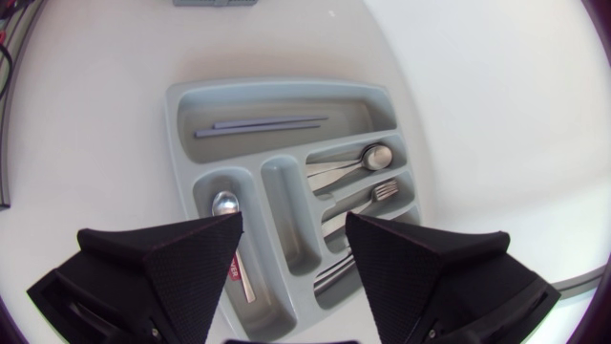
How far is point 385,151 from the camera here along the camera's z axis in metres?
0.36

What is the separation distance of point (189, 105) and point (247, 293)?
8.26 inches

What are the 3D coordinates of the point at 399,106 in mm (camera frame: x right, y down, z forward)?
(271, -144, 515)

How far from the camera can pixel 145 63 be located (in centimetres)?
18.7

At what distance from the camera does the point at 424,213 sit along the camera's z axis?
0.49 metres

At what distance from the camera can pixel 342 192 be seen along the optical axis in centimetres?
28.4

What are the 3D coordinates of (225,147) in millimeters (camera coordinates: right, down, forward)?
(-77, -15, 227)

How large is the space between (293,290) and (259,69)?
27.5cm

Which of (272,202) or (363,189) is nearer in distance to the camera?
(272,202)

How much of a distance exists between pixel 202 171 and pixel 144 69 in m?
0.14

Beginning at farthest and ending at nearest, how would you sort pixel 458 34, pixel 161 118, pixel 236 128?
pixel 458 34
pixel 236 128
pixel 161 118

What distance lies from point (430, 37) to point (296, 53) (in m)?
0.49

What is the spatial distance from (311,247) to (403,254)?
17.7cm

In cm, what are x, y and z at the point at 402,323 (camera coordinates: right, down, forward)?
(3.8, 5.8, 5.4)

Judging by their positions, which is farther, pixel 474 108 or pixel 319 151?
pixel 474 108

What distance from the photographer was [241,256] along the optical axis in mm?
209

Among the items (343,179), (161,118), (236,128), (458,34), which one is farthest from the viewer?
(458,34)

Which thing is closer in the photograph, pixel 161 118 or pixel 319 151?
pixel 161 118

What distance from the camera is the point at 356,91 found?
32.8 centimetres

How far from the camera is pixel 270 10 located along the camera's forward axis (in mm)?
319

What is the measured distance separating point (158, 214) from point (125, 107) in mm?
116

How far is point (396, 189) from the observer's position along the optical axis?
367 mm

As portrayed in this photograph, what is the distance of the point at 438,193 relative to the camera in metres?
0.59
